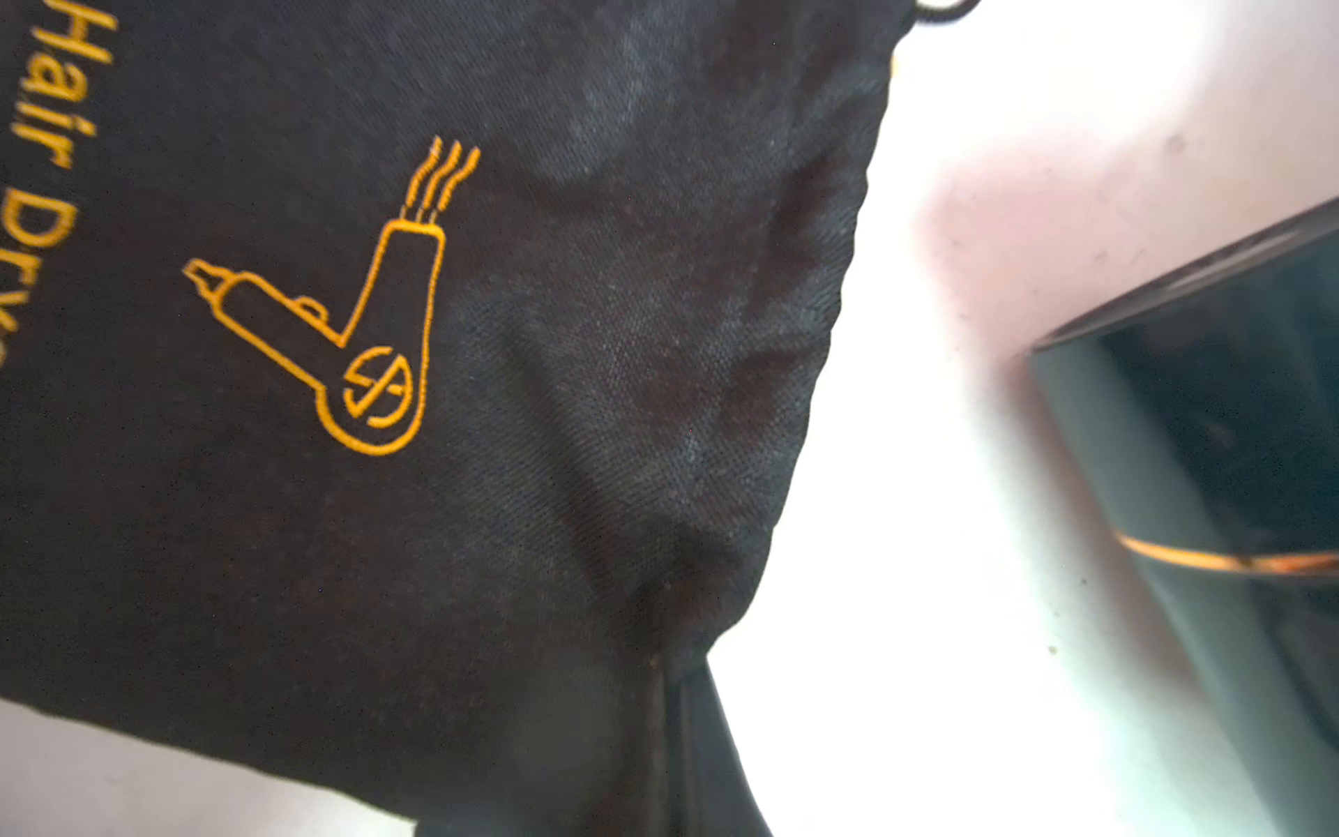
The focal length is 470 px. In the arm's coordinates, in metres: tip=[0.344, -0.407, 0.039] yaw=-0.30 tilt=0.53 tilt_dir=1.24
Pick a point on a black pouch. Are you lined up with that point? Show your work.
Black pouch: at (420, 266)
Where the gripper would land: (671, 633)
Gap right in the image: about -0.058 m
Gap up in the image: about 0.084 m
Image right, in the arm's axes = (cos(yaw), sin(yaw)) = (cos(-0.30), sin(-0.30)) = (0.955, -0.296)
Image up, in the arm's axes = (-sin(yaw), cos(yaw)) = (0.296, 0.955)
Move = gap right * image right + gap up * image up = -0.058 * (0.955, -0.296) + 0.084 * (0.296, 0.955) = (-0.031, 0.097) m
Target = tip + move = (0.344, -0.407) + (-0.031, 0.097) = (0.313, -0.310) m
Length of the move = sqrt((-0.031)^2 + 0.097^2) = 0.102 m
Lined up (within 0.02 m)? 0.102 >= 0.02, so no
